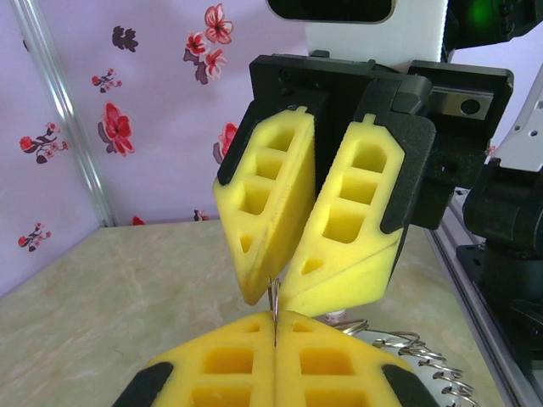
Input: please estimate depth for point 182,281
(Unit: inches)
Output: Approx. 20.6 inches
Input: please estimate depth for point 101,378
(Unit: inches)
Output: Approx. 14.4 inches
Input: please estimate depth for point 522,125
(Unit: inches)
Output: Approx. 12.6 inches
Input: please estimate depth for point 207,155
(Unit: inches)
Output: Approx. 28.9 inches
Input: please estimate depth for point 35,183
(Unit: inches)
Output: Approx. 26.3 inches
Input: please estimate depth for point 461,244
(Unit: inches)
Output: Approx. 19.0 inches
